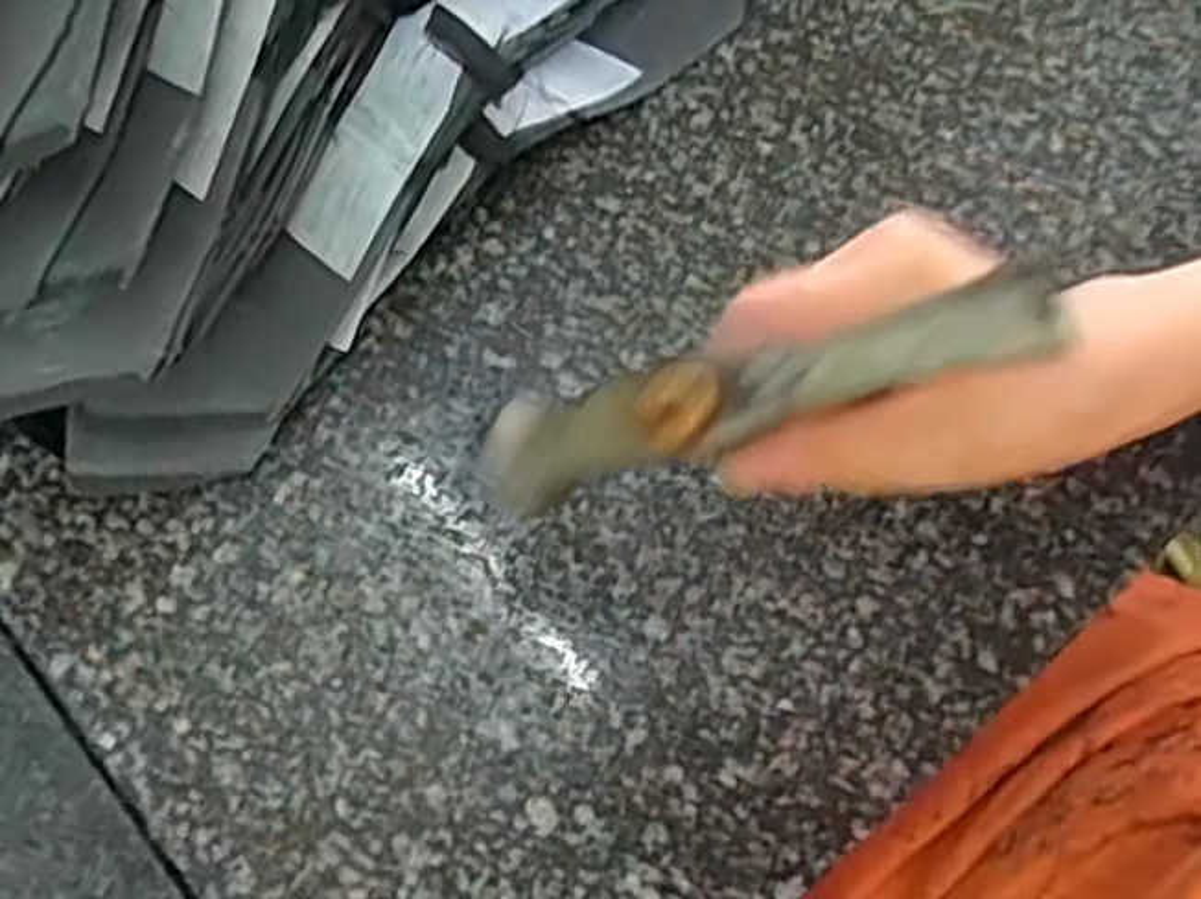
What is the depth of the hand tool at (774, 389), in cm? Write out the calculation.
Opposite edges: (480, 470), (1062, 304)
Real size across the line of sight ≈ 13.3 cm
Apparent size = sqrt((1062 - 480)^2 + (470 - 304)^2) = 605 px
Focal length ≈ 1150 px
Depth = focal length * real size / apparent size = 1150 * 13.3 / 605 = 25.3 cm
